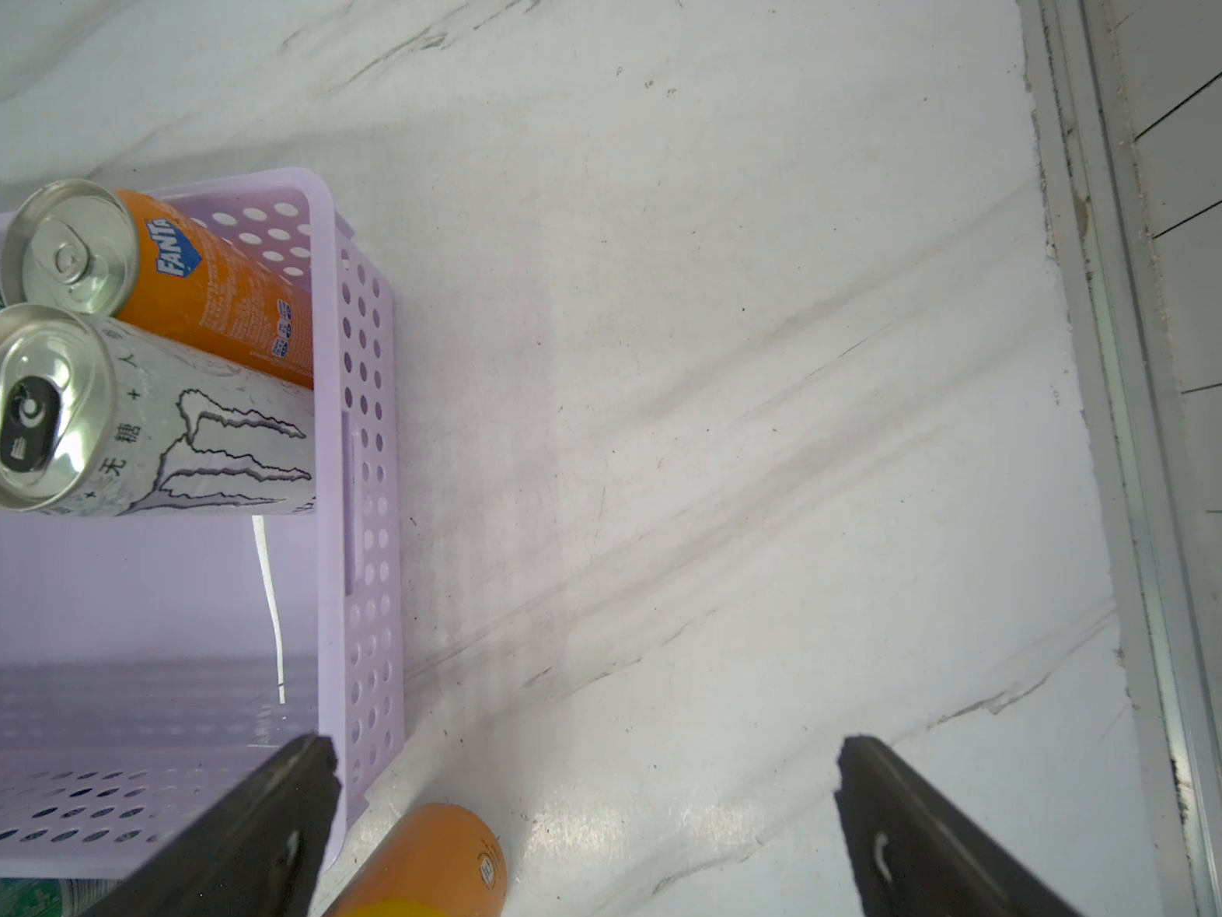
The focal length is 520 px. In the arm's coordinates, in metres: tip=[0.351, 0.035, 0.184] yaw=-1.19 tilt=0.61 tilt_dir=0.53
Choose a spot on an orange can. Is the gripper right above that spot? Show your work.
Orange can: pixel (432, 880)
Going straight down, the gripper lands at: (625, 624)
Gap right in the picture ~ -0.073 m
Gap up in the picture ~ -0.086 m
Picture right, in the arm's axes = (cos(yaw), sin(yaw)) = (cos(-1.19), sin(-1.19)) = (0.372, -0.928)
Picture up, in the arm's axes = (-sin(yaw), cos(yaw)) = (0.928, 0.372)
Move = gap right * picture right + gap up * picture up = -0.073 * (0.372, -0.928) + (-0.086) * (0.928, 0.372) = (-0.107, 0.036) m
New position = tip + move = (0.351, 0.035) + (-0.107, 0.036) = (0.244, 0.071) m
Length of the move = sqrt((-0.107)**2 + 0.036**2) = 0.113 m
Lined up (within 0.02 m)? 0.113 >= 0.02, so no
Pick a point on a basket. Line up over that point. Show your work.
Basket: pixel (70, 688)
Going straight down, the gripper lands at: (625, 624)
Gap right in the picture ~ -0.313 m
Gap up in the picture ~ -0.041 m
Picture right, in the arm's axes = (cos(yaw), sin(yaw)) = (cos(-1.19), sin(-1.19)) = (0.372, -0.928)
Picture up, in the arm's axes = (-sin(yaw), cos(yaw)) = (0.928, 0.372)
Move = gap right * picture right + gap up * picture up = -0.313 * (0.372, -0.928) + (-0.041) * (0.928, 0.372) = (-0.154, 0.275) m
New position = tip + move = (0.351, 0.035) + (-0.154, 0.275) = (0.197, 0.310) m
Length of the move = sqrt((-0.154)**2 + 0.275**2) = 0.315 m
Lined up before moving (within 0.02 m)? 0.315 >= 0.02, so no
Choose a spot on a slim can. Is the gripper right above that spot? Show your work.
Slim can: pixel (96, 419)
Going straight down, the gripper lands at: (625, 624)
Gap right in the picture ~ -0.139 m
Gap up in the picture ~ 0.067 m
Picture right, in the arm's axes = (cos(yaw), sin(yaw)) = (cos(-1.19), sin(-1.19)) = (0.372, -0.928)
Picture up, in the arm's axes = (-sin(yaw), cos(yaw)) = (0.928, 0.372)
Move = gap right * picture right + gap up * picture up = -0.139 * (0.372, -0.928) + 0.067 * (0.928, 0.372) = (0.010, 0.154) m
New position = tip + move = (0.351, 0.035) + (0.010, 0.154) = (0.361, 0.189) m
Length of the move = sqrt(0.010**2 + 0.154**2) = 0.154 m
Lined up (within 0.02 m)? 0.154 >= 0.02, so no
